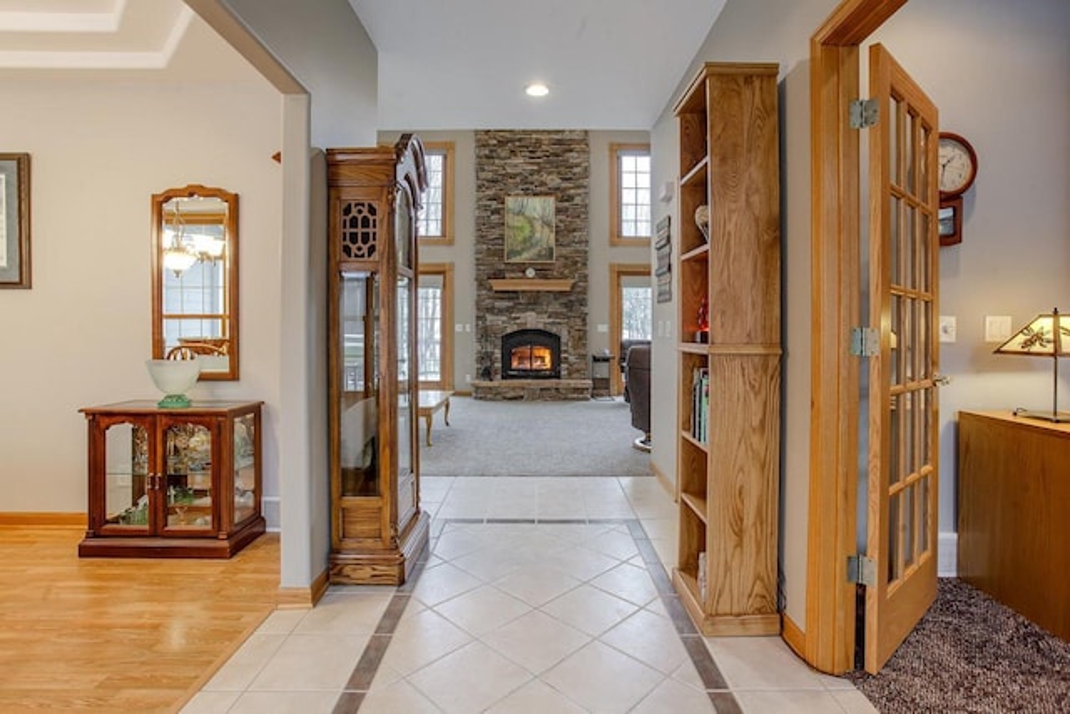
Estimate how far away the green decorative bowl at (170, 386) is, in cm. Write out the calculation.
Opposite edges: (147, 368), (200, 368)
Actual span: about 27.6 cm
Span in the image = 200 - 147 = 53 px
Focal length: about 580 px
Depth = focal length * actual span / span in the image = 580 * 27.6 / 53 = 302.0 cm
